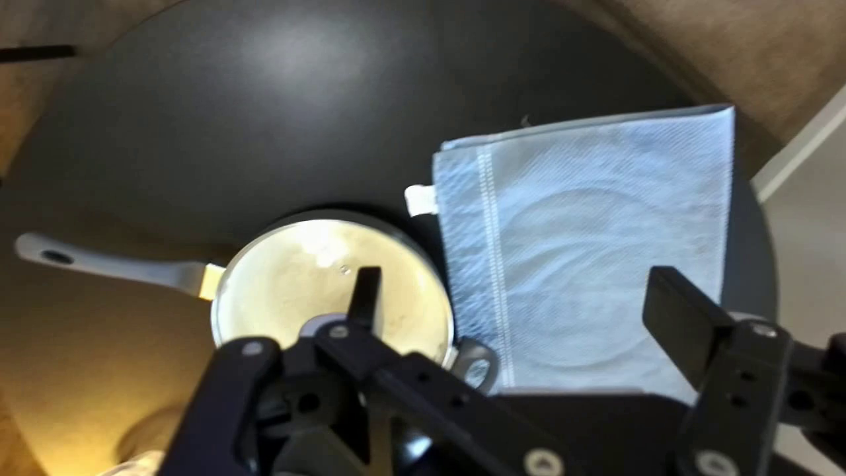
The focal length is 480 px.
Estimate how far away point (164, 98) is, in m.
0.522
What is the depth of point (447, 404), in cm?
8.5
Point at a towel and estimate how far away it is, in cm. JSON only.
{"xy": [585, 200], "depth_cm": 56.9}
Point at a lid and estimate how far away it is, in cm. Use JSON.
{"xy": [289, 276], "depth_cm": 59.5}
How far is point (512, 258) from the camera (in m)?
0.591
